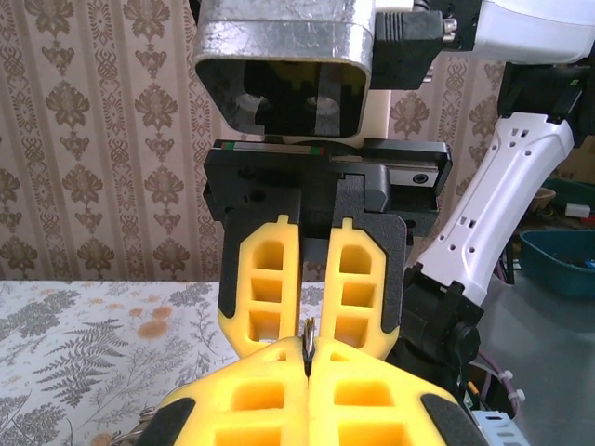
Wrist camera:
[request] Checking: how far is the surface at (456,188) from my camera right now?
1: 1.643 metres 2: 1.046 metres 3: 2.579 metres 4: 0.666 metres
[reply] 4
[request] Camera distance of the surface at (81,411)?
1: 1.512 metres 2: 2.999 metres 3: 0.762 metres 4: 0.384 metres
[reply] 4
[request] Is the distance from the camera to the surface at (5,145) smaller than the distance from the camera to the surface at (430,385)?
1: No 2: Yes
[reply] 1
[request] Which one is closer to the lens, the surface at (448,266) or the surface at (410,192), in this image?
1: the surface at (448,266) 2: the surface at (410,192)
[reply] 2
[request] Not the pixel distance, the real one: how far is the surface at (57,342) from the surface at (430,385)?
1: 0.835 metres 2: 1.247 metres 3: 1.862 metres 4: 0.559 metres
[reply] 4
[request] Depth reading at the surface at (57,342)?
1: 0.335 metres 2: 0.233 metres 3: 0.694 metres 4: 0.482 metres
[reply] 4
